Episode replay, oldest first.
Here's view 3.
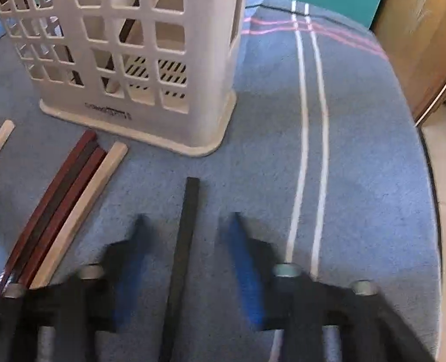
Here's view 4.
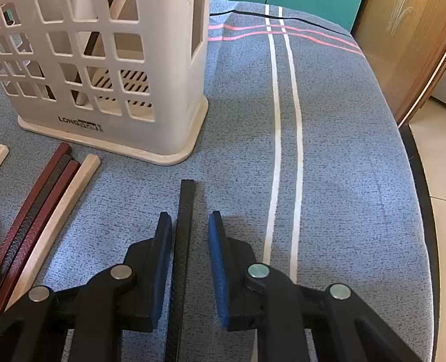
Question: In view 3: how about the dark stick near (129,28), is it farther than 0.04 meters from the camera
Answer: Yep

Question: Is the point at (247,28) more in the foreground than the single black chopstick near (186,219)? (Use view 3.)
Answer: Nope

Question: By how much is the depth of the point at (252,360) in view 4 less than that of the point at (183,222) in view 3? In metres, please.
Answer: 0.029

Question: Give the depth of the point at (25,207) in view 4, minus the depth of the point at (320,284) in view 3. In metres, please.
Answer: 0.038

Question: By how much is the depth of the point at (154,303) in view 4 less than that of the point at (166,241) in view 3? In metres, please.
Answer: 0.049

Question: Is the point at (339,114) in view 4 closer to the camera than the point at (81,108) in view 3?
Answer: Nope

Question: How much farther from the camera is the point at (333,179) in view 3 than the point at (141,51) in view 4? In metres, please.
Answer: 0.049

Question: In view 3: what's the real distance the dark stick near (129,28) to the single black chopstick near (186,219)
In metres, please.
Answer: 0.087

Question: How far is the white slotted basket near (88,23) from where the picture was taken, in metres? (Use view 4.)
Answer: 0.075

